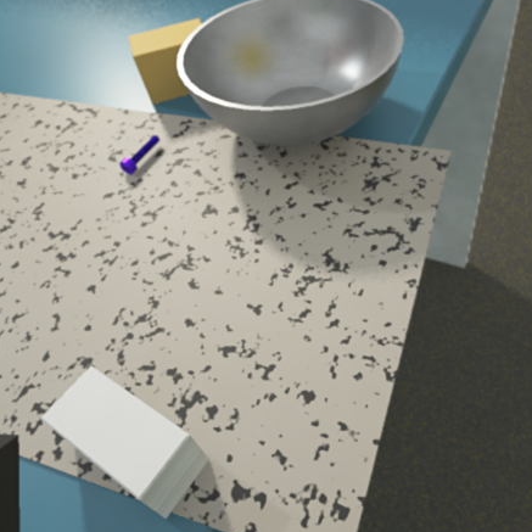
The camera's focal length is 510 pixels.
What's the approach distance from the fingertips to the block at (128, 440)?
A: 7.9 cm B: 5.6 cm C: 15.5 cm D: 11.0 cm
D
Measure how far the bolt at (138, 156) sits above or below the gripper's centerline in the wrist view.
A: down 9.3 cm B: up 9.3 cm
B
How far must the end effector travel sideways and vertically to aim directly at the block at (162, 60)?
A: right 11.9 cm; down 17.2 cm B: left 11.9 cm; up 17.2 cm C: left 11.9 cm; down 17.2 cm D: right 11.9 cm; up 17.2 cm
B
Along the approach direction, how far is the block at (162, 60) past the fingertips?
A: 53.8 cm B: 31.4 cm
B
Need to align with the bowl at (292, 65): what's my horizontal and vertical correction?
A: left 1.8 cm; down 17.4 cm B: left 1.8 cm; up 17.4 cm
B
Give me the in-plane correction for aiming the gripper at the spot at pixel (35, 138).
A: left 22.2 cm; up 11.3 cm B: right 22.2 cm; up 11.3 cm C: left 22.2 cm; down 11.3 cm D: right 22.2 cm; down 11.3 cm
A
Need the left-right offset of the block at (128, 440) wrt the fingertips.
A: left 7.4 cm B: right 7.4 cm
A
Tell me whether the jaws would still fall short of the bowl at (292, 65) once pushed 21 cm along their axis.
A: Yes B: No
A
